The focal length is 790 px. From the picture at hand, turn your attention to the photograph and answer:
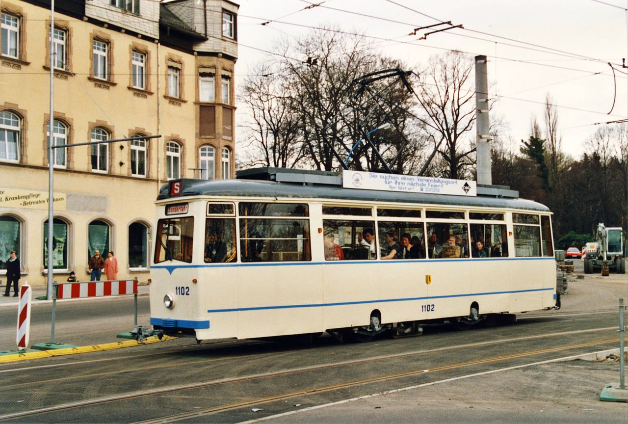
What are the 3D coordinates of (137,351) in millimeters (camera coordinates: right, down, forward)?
(-3167, 2499, 14062)

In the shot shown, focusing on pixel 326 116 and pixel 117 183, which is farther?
pixel 326 116

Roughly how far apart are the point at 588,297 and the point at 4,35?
24693 millimetres

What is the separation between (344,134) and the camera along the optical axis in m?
43.7

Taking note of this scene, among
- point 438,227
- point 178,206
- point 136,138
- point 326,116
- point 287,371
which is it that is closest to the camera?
point 287,371

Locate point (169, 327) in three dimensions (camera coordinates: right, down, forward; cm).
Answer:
(-236, 189, 1283)

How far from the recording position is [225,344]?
15.6 metres

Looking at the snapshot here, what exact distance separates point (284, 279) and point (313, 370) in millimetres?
2566

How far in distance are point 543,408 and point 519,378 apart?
6.31ft

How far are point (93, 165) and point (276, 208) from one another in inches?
915

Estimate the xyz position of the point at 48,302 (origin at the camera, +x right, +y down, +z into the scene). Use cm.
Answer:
(-932, 318, 2756)

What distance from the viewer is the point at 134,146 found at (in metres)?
36.6

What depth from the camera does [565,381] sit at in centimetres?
992

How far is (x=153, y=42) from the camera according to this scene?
124ft

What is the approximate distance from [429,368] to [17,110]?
972 inches

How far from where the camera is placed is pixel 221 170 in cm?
3956

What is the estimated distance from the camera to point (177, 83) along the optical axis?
39.0 metres

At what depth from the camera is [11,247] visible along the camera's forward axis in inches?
1214

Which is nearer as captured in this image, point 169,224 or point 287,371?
point 287,371

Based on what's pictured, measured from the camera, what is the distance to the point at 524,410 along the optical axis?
26.7 feet

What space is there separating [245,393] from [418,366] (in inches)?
126

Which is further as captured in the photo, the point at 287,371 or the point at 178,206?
the point at 178,206

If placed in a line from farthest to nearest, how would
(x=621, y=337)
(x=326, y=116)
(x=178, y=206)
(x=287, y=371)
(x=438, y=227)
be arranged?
(x=326, y=116) > (x=438, y=227) > (x=178, y=206) > (x=287, y=371) > (x=621, y=337)
